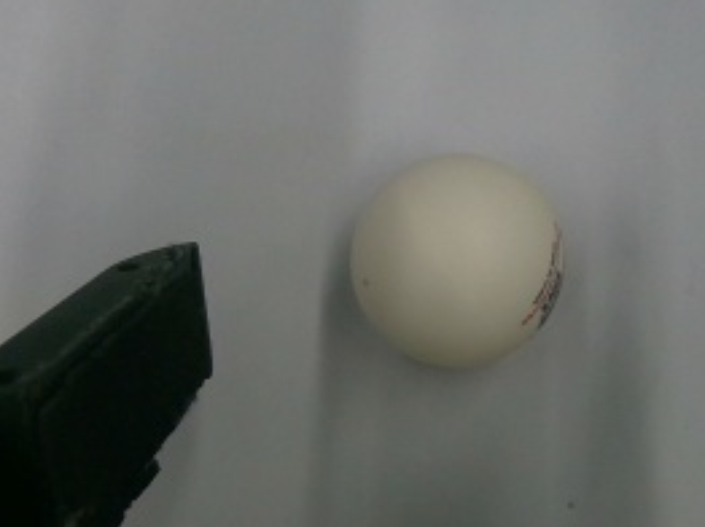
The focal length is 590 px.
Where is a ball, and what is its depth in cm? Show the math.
Position in the image: (456, 262)
Edges: (351, 262), (561, 262)
Span in the image = 561 - 351 = 210 px
Actual span ≈ 3.8 cm
Distance from the camera = focal length * actual span / span in the image = 590 * 3.8 / 210 = 10.7 cm
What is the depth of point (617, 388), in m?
0.133
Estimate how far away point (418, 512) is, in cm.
13.0
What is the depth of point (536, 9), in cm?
14.6
